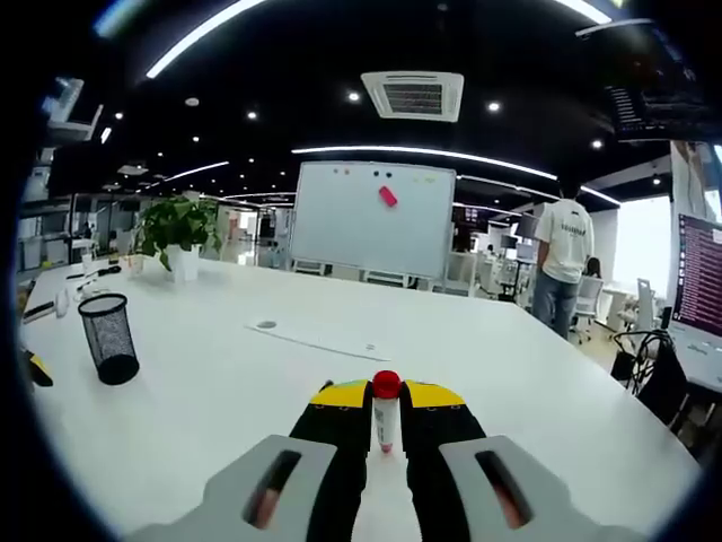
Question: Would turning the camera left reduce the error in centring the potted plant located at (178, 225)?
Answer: yes

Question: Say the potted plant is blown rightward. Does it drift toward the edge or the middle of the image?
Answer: the middle

